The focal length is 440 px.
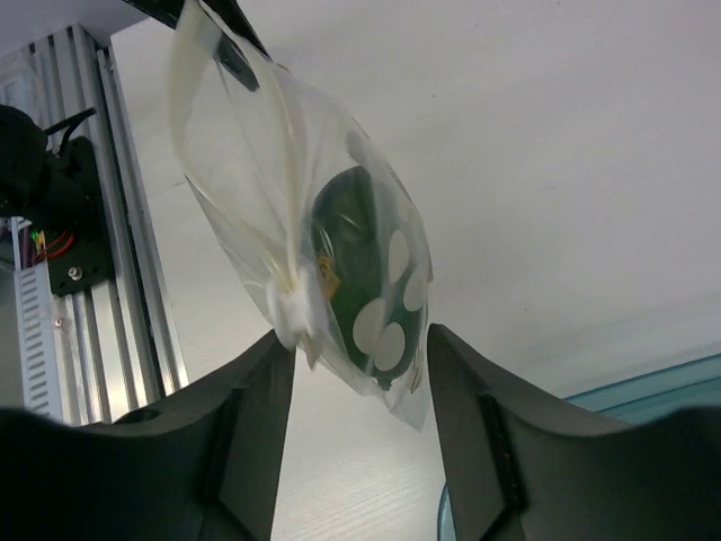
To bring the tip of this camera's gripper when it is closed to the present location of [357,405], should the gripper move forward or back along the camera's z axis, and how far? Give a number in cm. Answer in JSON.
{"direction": "forward", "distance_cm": 23.8}

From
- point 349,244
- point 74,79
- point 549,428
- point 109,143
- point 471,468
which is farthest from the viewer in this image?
point 74,79

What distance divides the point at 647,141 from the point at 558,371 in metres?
0.244

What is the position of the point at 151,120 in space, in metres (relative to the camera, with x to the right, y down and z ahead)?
(-0.264, -0.192, 0.541)

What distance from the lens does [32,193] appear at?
41.6 cm

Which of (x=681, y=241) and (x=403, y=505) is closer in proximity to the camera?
(x=403, y=505)

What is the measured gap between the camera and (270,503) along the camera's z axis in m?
0.109

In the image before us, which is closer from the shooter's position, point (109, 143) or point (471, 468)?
point (471, 468)

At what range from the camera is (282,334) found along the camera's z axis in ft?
0.418

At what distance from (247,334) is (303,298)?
0.322m

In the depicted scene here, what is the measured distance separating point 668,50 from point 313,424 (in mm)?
515

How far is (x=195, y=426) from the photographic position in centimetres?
6.7

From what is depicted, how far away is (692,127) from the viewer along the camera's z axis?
41.9cm

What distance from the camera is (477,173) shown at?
0.443 meters

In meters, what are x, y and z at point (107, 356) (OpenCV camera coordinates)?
(-0.261, 0.082, 0.442)

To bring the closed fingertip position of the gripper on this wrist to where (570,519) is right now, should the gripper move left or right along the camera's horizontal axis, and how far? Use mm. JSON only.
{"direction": "right", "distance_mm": 27}

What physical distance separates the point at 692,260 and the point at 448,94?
28.6 centimetres

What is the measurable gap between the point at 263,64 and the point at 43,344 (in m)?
0.459

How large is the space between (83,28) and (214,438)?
78.0 cm

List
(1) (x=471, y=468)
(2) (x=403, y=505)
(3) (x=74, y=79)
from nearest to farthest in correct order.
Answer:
(1) (x=471, y=468), (2) (x=403, y=505), (3) (x=74, y=79)

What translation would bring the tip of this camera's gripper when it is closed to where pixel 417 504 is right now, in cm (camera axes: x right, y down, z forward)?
(4.4, 16.6, 20.5)

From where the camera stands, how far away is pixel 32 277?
489 mm

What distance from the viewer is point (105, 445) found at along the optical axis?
0.044m

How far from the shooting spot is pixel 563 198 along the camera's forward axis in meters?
0.418

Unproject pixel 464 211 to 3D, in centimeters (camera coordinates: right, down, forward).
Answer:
(9.7, -6.2, 43.1)

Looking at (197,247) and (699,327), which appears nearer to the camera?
(699,327)

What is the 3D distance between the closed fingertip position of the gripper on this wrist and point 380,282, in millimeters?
20
